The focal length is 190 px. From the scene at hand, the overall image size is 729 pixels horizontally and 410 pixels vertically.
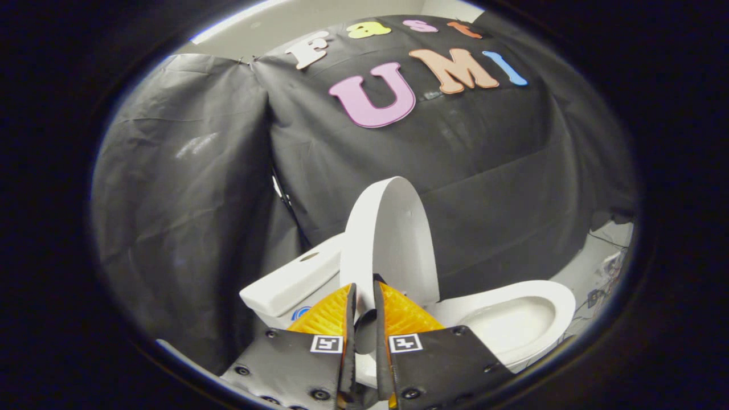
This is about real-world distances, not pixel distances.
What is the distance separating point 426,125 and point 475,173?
0.257 meters

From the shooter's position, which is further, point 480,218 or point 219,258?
point 480,218

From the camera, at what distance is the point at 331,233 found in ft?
2.225

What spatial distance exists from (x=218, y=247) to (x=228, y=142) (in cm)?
36.1

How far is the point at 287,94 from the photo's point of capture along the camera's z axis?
0.598 m

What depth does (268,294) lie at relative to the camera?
7.50 inches

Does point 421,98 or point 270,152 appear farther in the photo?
point 270,152

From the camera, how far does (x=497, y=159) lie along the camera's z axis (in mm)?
543

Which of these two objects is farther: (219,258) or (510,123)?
(510,123)

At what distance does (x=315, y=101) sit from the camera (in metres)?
0.595

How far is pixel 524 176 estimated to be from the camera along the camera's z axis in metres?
0.537

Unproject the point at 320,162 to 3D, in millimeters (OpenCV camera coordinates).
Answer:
(-172, -211, 639)

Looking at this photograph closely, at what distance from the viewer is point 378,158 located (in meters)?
0.609

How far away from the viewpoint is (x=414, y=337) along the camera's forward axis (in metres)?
0.064

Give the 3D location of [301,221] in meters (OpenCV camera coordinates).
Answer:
(-0.254, 0.040, 0.678)

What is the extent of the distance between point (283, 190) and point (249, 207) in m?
0.194

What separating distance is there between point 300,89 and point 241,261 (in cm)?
77.6
